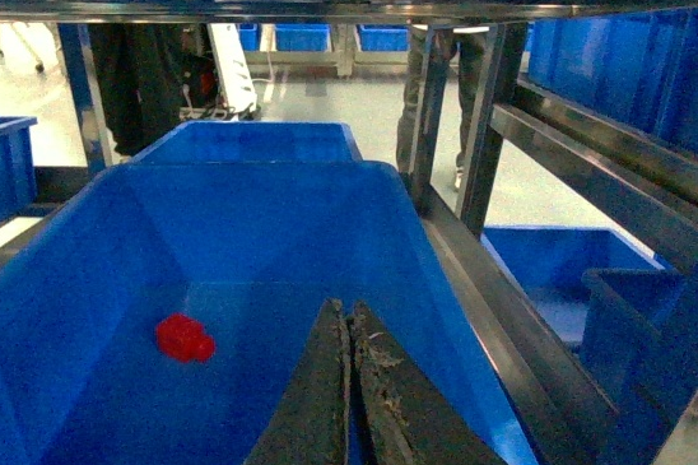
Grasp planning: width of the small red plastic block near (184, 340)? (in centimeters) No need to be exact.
6 centimeters

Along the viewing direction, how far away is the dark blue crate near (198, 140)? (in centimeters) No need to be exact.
102 centimeters

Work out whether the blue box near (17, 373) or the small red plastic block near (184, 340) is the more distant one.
the small red plastic block

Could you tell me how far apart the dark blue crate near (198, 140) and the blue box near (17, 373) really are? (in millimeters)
700 millimeters

